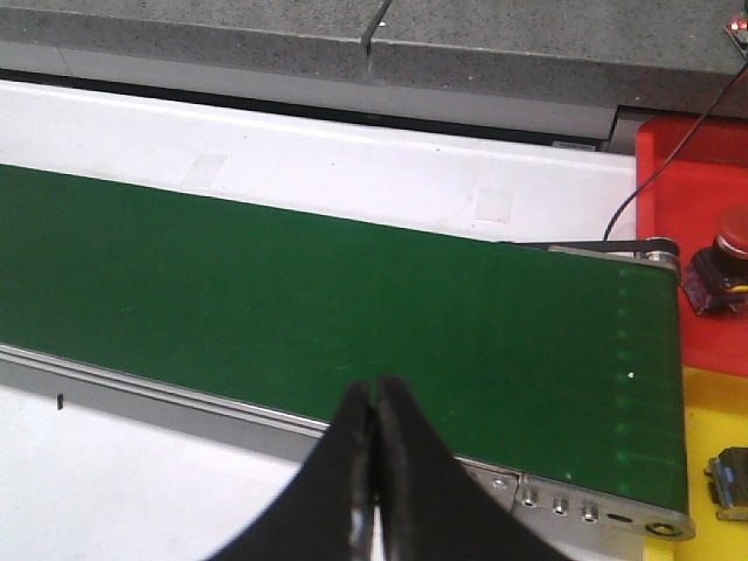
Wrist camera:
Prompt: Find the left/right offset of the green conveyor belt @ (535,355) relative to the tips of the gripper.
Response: right: 8.9 cm

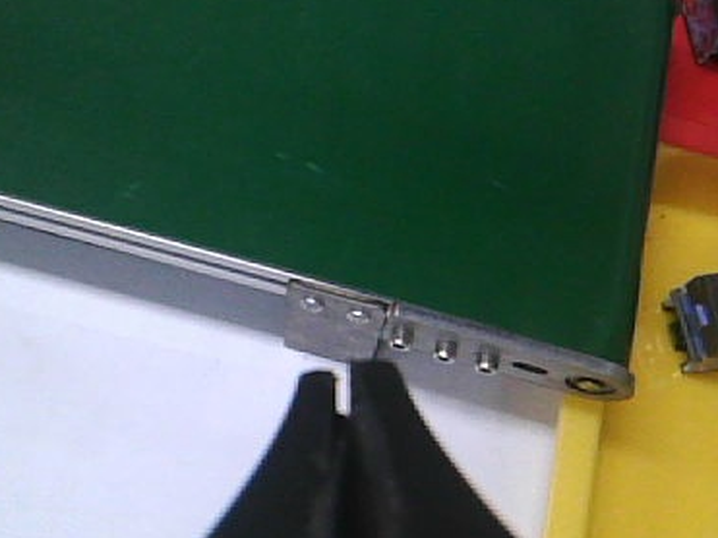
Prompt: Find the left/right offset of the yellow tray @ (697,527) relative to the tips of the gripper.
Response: right: 12.4 cm

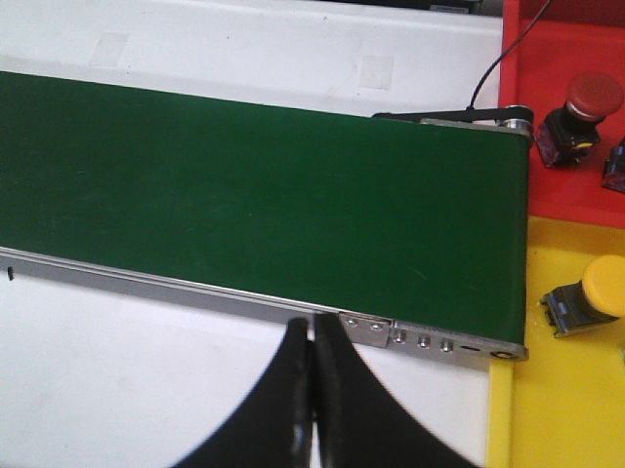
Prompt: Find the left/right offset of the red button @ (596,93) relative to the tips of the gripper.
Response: right: 19.8 cm

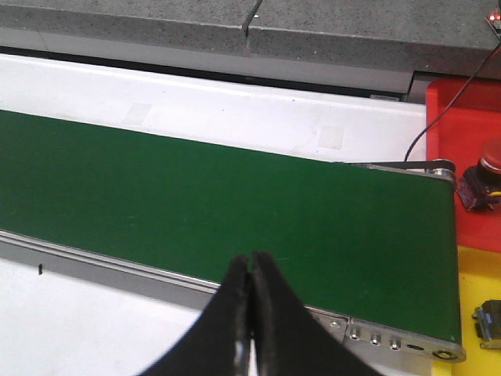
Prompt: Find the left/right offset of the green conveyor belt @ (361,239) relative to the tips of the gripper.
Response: right: 9.0 cm

